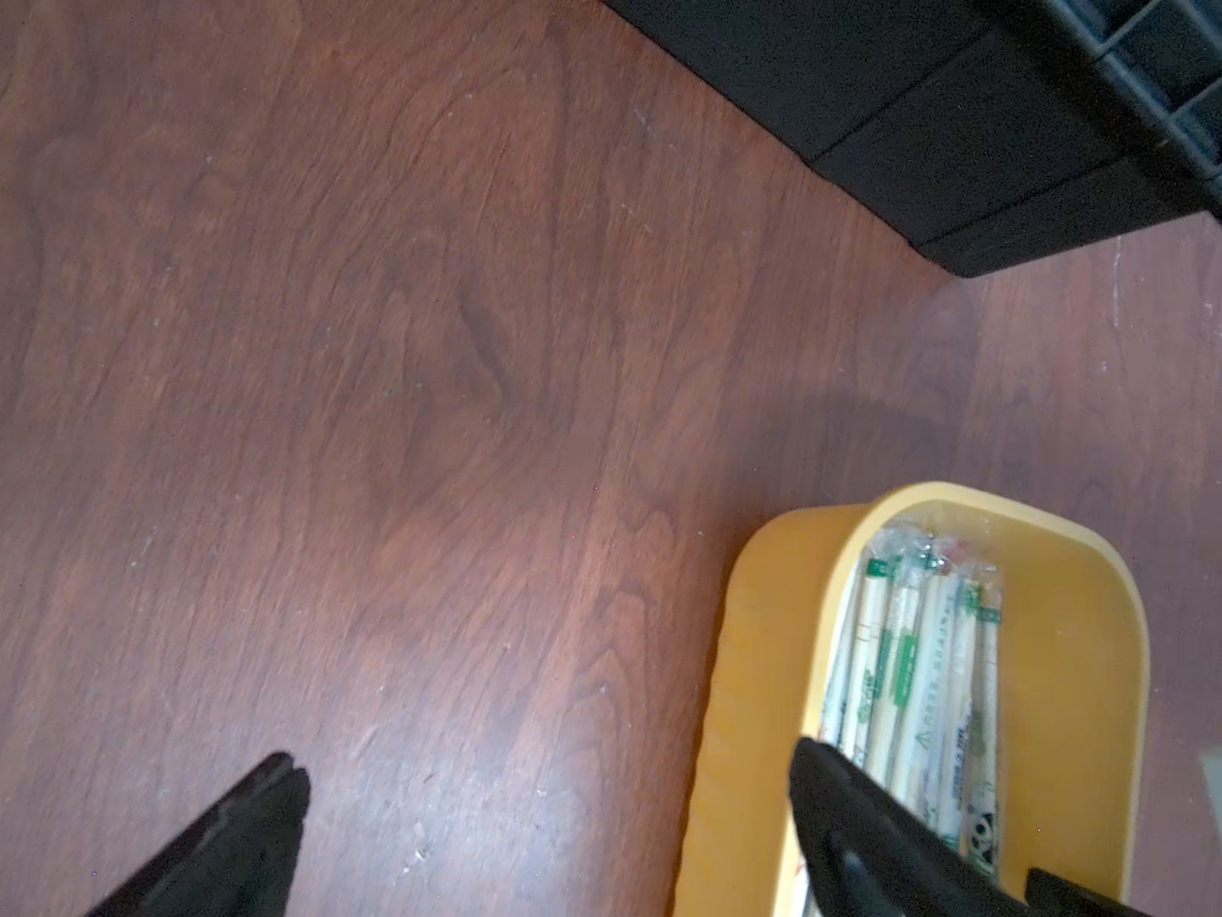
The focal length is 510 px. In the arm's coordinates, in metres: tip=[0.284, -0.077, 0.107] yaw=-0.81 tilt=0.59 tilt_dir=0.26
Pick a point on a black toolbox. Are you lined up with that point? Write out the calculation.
Black toolbox: at (1026, 128)
Going straight down, the gripper lands at: (474, 626)
Offset right in the picture ≈ 0.177 m
Offset up in the picture ≈ 0.161 m
Picture right, in the arm's axes = (cos(yaw), sin(yaw)) = (cos(-0.81), sin(-0.81)) = (0.689, -0.724)
Picture up, in the arm's axes = (-sin(yaw), cos(yaw)) = (0.724, 0.689)
Move = offset right × picture right + offset up × picture up = 0.177 × (0.689, -0.724) + 0.161 × (0.724, 0.689) = (0.239, -0.017) m
Goal = tip + move = (0.284, -0.077) + (0.239, -0.017) = (0.523, -0.094) m
Distance to move = √(0.239² + (-0.017)²) = 0.240 m
Lined up (within 0.02 m)? 0.240 ≥ 0.02, so no
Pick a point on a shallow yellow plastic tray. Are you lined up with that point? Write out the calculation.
Shallow yellow plastic tray: at (1072, 632)
Going straight down, the gripper lands at: (474, 626)
Offset right in the picture ≈ 0.241 m
Offset up in the picture ≈ -0.010 m
Picture right, in the arm's axes = (cos(yaw), sin(yaw)) = (cos(-0.81), sin(-0.81)) = (0.689, -0.724)
Picture up, in the arm's axes = (-sin(yaw), cos(yaw)) = (0.724, 0.689)
Move = offset right × picture right + offset up × picture up = 0.241 × (0.689, -0.724) + (-0.010) × (0.724, 0.689) = (0.159, -0.181) m
Goal = tip + move = (0.284, -0.077) + (0.159, -0.181) = (0.443, -0.258) m
Distance to move = √(0.159² + (-0.181)²) = 0.241 m
Lined up (within 0.02 m)? 0.241 ≥ 0.02, so no
